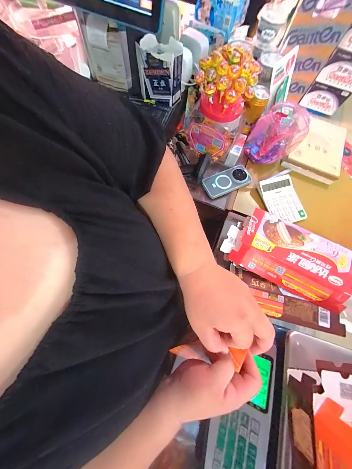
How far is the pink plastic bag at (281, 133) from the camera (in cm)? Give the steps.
Edge pixels: (302, 107), (251, 161)
Real size ≈ 24.9 cm
Size in pixels = √((302 - 251)² + (161 - 107)²) = 74 px
Focal length ≈ 180 px
Depth = focal length × real size / size in pixels = 180 × 24.9 / 74 = 60.6 cm
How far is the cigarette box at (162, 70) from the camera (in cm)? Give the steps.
Edge pixels: (171, 37), (168, 106)
Real size ≈ 20.0 cm
Size in pixels = √((171 - 168)² + (106 - 37)²) = 69 px
Depth = focal length × real size / size in pixels = 180 × 20.0 / 69 = 52.2 cm
